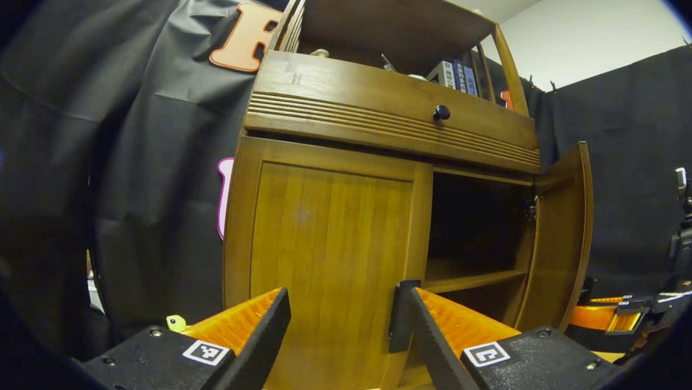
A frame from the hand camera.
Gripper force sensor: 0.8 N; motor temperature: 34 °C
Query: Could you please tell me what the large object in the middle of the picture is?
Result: It is a brown cabinet with a drawer and doors.
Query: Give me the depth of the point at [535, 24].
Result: 45.3 in
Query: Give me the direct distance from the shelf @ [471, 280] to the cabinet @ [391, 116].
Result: 12.6 in
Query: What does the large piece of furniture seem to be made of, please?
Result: It seems to be made of wood.
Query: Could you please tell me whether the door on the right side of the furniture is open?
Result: Yes, it is open.
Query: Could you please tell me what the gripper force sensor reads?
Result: It reads 0.8 N.
